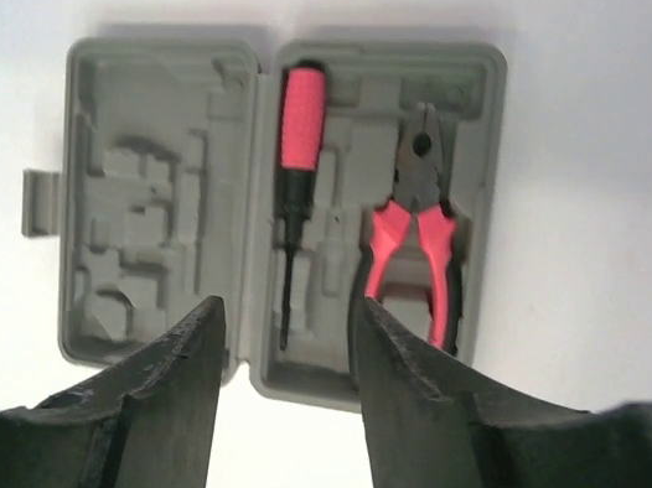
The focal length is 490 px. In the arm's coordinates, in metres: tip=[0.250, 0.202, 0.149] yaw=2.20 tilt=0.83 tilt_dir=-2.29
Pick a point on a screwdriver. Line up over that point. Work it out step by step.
Screwdriver: pixel (305, 87)
Spot straight below the gripper: (342, 260)
Offset right in the image ≈ -0.019 m
Offset up in the image ≈ 0.094 m
Image right, in the arm's axes = (cos(yaw), sin(yaw)) = (cos(2.20), sin(2.20)) = (-0.589, 0.808)
Image up, in the arm's axes = (-sin(yaw), cos(yaw)) = (-0.808, -0.589)
Move = offset right × image right + offset up × image up = -0.019 × (-0.589, 0.808) + 0.094 × (-0.808, -0.589) = (-0.065, -0.071) m
Goal = tip + move = (0.250, 0.202) + (-0.065, -0.071) = (0.185, 0.131) m
Length of the move = √((-0.065)² + (-0.071)²) = 0.096 m
Already lined up (within 0.02 m)? 0.096 ≥ 0.02, so no
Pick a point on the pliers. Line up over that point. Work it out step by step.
Pliers: pixel (415, 198)
Spot straight below the gripper: (342, 260)
Offset right in the image ≈ 0.040 m
Offset up in the image ≈ 0.034 m
Image right, in the arm's axes = (cos(yaw), sin(yaw)) = (cos(2.20), sin(2.20)) = (-0.589, 0.808)
Image up, in the arm's axes = (-sin(yaw), cos(yaw)) = (-0.808, -0.589)
Move = offset right × image right + offset up × image up = 0.040 × (-0.589, 0.808) + 0.034 × (-0.808, -0.589) = (-0.051, 0.012) m
Goal = tip + move = (0.250, 0.202) + (-0.051, 0.012) = (0.199, 0.214) m
Length of the move = √((-0.051)² + 0.012²) = 0.052 m
Already lined up (within 0.02 m)? 0.052 ≥ 0.02, so no
